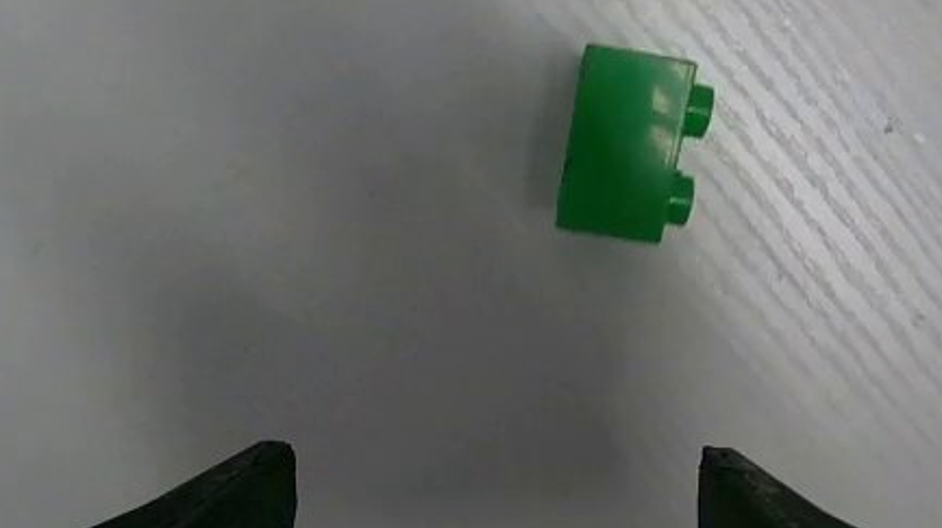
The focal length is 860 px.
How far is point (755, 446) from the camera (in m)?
0.195
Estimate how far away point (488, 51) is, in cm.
17.4
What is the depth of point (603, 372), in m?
0.192
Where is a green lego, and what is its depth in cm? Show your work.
Position in the image: (638, 105)
Endpoints: (621, 238), (651, 56)
Span in pixels = √((651 − 621)² + (238 − 56)²) = 184 px
Real span ≈ 3.1 cm
Distance = focal length × real span / span in pixels = 860 × 3.1 / 184 = 14.5 cm
